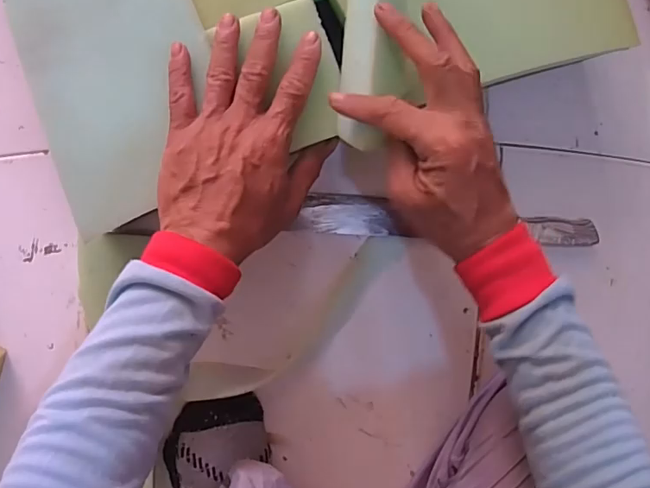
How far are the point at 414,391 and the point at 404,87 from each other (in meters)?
0.319

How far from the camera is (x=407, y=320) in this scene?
53.3cm

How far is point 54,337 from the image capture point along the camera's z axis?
0.488 metres

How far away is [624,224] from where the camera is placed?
0.556 m

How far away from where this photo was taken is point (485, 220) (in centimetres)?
33.9

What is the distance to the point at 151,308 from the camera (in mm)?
331

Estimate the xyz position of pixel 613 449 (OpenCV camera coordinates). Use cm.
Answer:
(20.2, 12.9, 30.5)

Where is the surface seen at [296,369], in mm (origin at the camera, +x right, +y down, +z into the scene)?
(-28, 126, 524)

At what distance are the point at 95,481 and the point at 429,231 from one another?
26.8 cm

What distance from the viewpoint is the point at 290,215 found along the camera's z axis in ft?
1.290

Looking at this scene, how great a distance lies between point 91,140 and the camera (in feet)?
1.196

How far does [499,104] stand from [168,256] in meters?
0.367

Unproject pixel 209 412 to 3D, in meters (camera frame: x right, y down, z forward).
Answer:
(-0.112, 0.167, 0.500)

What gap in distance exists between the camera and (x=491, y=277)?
1.127 ft

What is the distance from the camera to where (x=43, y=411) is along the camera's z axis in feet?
0.973
